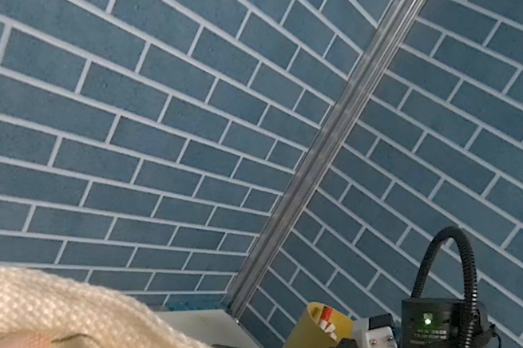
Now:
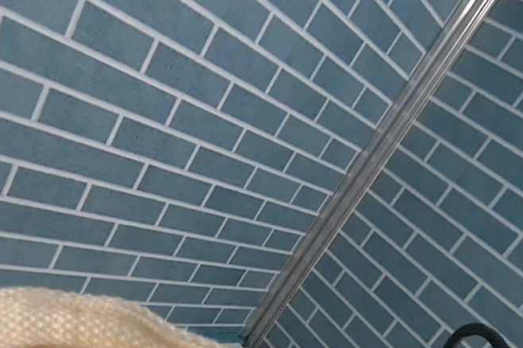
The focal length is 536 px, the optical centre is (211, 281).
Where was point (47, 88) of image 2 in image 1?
[9, 28]
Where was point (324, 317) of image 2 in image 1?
[306, 276]
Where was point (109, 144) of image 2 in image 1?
[78, 91]
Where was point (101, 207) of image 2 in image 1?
[73, 162]
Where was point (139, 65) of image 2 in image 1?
[104, 4]
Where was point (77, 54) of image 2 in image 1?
out of view
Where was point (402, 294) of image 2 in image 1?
[383, 245]
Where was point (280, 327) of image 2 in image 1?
[263, 292]
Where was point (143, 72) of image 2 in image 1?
[109, 11]
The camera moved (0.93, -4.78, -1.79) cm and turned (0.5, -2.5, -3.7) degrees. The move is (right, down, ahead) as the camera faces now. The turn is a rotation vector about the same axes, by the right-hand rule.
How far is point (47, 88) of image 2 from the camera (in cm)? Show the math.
Same point in image 1: (9, 28)
Lens distortion: small, but non-square pixels can throw off triangulation
Estimated depth ≈ 51.0 cm
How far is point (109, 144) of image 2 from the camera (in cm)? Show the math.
Same point in image 1: (78, 91)
Lens distortion: small, but non-square pixels can throw off triangulation
Estimated depth ≈ 59.3 cm
